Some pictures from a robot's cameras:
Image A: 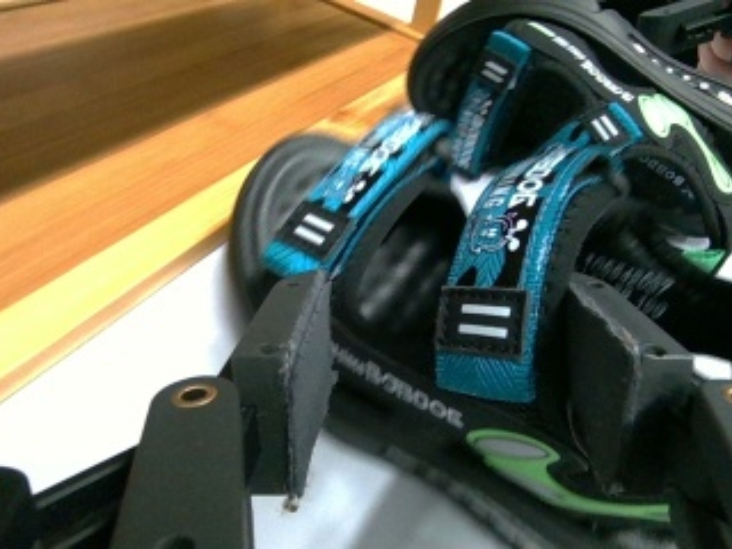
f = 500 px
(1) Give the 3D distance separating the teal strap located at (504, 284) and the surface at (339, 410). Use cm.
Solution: 7.9 centimetres
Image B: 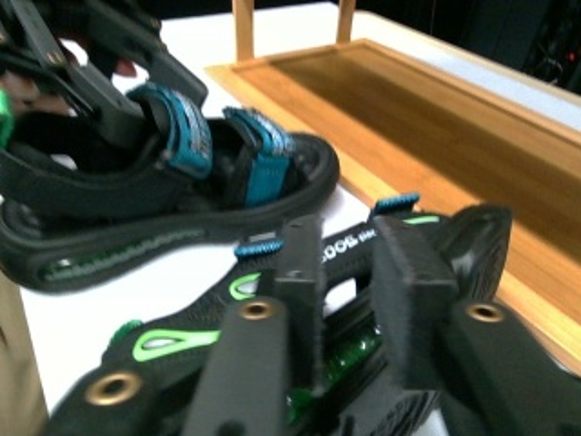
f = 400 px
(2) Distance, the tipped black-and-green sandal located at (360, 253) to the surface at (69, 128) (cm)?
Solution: 16.5 centimetres
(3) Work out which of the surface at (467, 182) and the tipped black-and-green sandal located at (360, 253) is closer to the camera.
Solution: the tipped black-and-green sandal located at (360, 253)
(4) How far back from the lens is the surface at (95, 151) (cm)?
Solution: 20.8 centimetres
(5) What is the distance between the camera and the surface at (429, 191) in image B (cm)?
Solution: 27.2 centimetres
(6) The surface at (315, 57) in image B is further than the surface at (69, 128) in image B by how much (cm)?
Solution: 25.4 centimetres
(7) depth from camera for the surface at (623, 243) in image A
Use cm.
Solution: 12.8 centimetres
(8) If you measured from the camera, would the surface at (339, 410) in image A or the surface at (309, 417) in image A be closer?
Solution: the surface at (309, 417) in image A
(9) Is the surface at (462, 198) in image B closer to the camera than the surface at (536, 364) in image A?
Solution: no
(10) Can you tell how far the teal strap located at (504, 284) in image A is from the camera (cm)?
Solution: 8.8 centimetres
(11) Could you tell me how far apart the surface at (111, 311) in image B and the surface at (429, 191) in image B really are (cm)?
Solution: 21.0 centimetres
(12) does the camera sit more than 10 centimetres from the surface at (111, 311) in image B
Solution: yes
